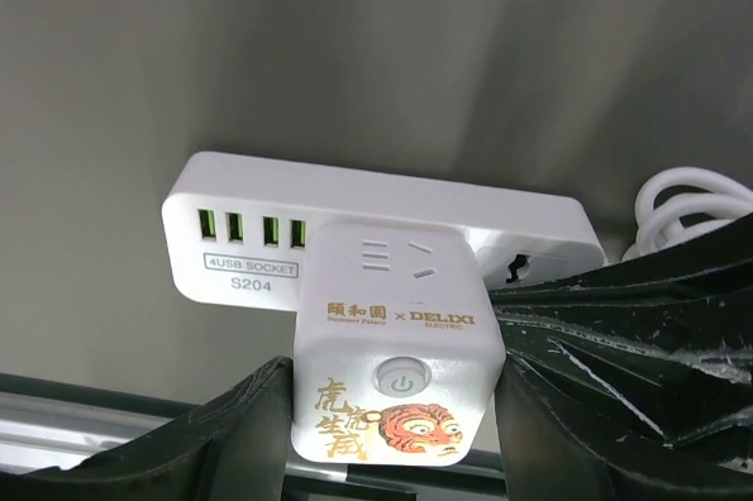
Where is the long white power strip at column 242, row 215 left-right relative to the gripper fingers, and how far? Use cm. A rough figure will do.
5 cm left.
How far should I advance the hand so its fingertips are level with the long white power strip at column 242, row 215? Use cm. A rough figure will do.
5 cm.
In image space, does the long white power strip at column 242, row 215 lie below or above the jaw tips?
Above.
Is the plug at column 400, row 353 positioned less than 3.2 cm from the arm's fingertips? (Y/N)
Y.
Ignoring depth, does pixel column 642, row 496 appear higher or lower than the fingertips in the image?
Lower.
